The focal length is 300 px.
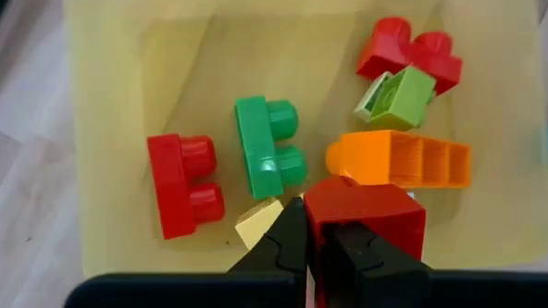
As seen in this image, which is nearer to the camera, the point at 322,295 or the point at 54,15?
the point at 322,295

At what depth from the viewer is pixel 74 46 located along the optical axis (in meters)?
0.223

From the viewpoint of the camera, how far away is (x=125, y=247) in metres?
0.219

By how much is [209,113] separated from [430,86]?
0.151 m

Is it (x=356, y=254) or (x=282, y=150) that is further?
(x=282, y=150)

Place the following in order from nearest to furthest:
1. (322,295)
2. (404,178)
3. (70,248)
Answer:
1. (322,295)
2. (404,178)
3. (70,248)

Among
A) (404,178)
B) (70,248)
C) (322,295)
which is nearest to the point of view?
(322,295)

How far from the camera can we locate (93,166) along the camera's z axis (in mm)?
220

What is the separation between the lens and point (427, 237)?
9.09 inches

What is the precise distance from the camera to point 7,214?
0.708ft

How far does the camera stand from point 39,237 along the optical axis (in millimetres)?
216

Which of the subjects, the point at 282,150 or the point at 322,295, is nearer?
the point at 322,295

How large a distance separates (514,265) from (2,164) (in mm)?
397

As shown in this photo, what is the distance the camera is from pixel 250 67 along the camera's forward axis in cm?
22.9

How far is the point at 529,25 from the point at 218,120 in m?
0.268

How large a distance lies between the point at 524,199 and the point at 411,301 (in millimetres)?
271

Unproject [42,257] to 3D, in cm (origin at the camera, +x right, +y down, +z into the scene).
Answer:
(-16.5, 7.4, 21.6)

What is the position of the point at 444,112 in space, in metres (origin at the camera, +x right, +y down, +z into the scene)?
(0.137, -0.033, 0.235)

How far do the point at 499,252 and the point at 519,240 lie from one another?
0.066 ft

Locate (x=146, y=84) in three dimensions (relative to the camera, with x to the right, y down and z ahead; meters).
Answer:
(-0.094, -0.051, 0.224)

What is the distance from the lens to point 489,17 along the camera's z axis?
240 millimetres

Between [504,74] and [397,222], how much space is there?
237 millimetres

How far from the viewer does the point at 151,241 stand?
22.0 centimetres
